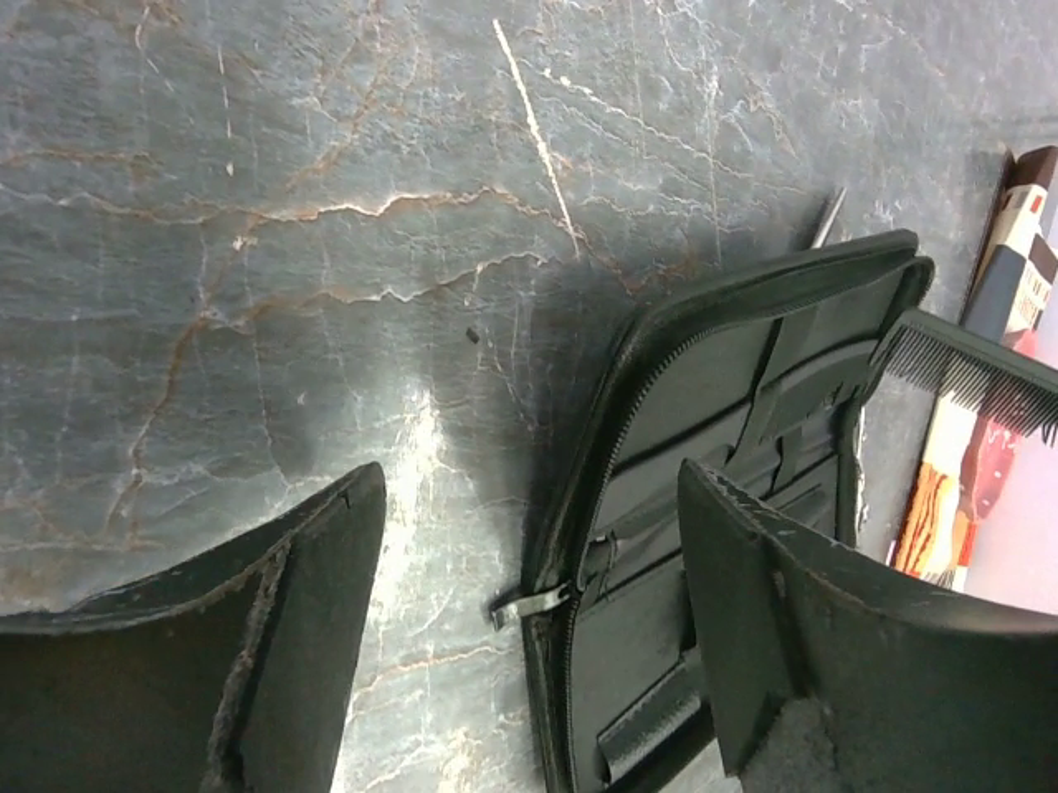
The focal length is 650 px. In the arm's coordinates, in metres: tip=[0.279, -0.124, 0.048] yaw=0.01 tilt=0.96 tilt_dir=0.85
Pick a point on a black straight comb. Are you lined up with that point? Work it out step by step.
Black straight comb: pixel (919, 342)
Where the gripper would land, going straight down: (431, 443)
Offset right in the picture ≈ 0.252 m
Offset up in the picture ≈ 0.008 m
Picture right, in the arm's axes = (cos(yaw), sin(yaw)) = (cos(0.01), sin(0.01)) = (1.000, 0.010)
Picture up, in the arm's axes = (-sin(yaw), cos(yaw)) = (-0.010, 1.000)
Move = offset right × picture right + offset up × picture up = 0.252 × (1.000, 0.010) + 0.008 × (-0.010, 1.000) = (0.252, 0.011) m
Goal = tip + move = (0.279, -0.124) + (0.252, 0.011) = (0.531, -0.113) m
Distance to move = √(0.252² + 0.011²) = 0.252 m
Lined up (within 0.02 m)? 0.252 ≥ 0.02, so no
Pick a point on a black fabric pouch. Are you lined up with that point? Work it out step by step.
Black fabric pouch: pixel (736, 375)
Where the gripper would land, going straight down: (431, 443)
Offset right in the picture ≈ 0.109 m
Offset up in the picture ≈ 0.009 m
Picture right, in the arm's axes = (cos(yaw), sin(yaw)) = (cos(0.01), sin(0.01)) = (1.000, 0.010)
Picture up, in the arm's axes = (-sin(yaw), cos(yaw)) = (-0.010, 1.000)
Move = offset right × picture right + offset up × picture up = 0.109 × (1.000, 0.010) + 0.009 × (-0.010, 1.000) = (0.109, 0.010) m
Goal = tip + move = (0.279, -0.124) + (0.109, 0.010) = (0.388, -0.114) m
Distance to move = √(0.109² + 0.010²) = 0.109 m
Lined up (within 0.02 m)? 0.109 ≥ 0.02, so no
